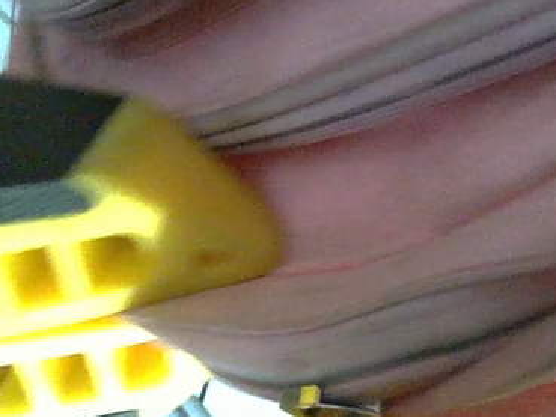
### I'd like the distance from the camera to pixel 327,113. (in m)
0.103 m

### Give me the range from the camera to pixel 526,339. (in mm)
73 mm

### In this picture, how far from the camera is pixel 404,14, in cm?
9.4 cm

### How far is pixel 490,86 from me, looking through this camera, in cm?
8.7 cm

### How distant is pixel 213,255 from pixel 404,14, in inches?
2.0 in

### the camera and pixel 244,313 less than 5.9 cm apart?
no

